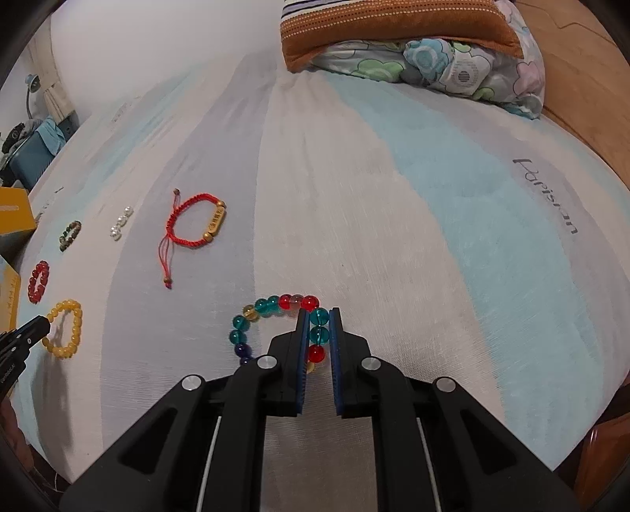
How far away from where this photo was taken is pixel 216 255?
0.588ft

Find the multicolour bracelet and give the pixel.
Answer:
(275, 327)

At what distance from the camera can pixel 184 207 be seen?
21.1 cm

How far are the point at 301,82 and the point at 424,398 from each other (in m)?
0.652

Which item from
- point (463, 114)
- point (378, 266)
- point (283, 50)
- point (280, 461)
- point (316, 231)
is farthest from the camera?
point (283, 50)

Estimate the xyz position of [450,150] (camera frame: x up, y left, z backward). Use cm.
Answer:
(13.6, -16.4, -25.7)

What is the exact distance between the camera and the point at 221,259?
17.7cm

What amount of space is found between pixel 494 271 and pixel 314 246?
0.145 metres

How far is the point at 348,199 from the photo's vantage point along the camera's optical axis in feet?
0.680

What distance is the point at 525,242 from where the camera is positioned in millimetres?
166

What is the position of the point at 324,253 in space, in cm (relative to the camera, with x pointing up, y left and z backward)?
(0.3, -0.2, -17.6)

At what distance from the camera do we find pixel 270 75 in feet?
1.846

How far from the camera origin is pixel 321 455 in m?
0.102

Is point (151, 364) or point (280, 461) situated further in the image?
point (151, 364)

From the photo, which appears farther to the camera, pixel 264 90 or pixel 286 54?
pixel 286 54

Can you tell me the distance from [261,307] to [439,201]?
0.581 ft

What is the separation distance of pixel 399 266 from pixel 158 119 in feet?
2.216

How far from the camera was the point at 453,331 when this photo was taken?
0.135 m
